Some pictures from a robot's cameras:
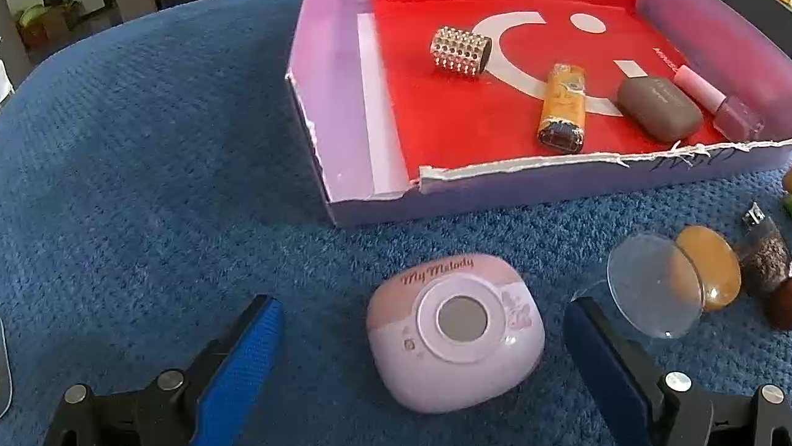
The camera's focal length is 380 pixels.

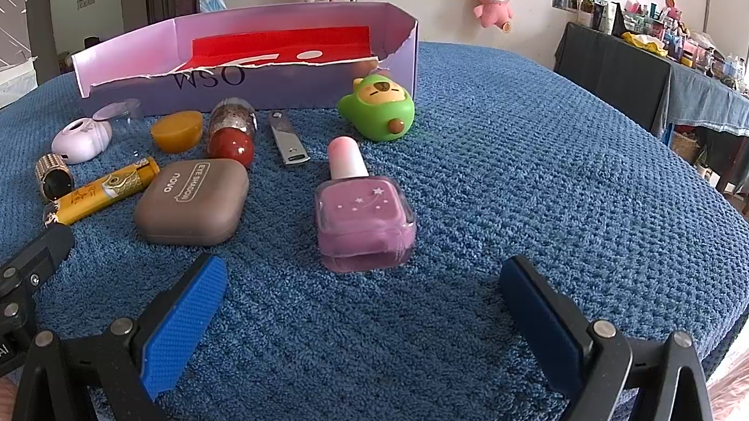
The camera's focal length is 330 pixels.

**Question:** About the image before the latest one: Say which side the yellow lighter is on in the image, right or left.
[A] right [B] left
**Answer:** A

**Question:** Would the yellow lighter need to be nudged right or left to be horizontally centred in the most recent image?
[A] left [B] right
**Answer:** B

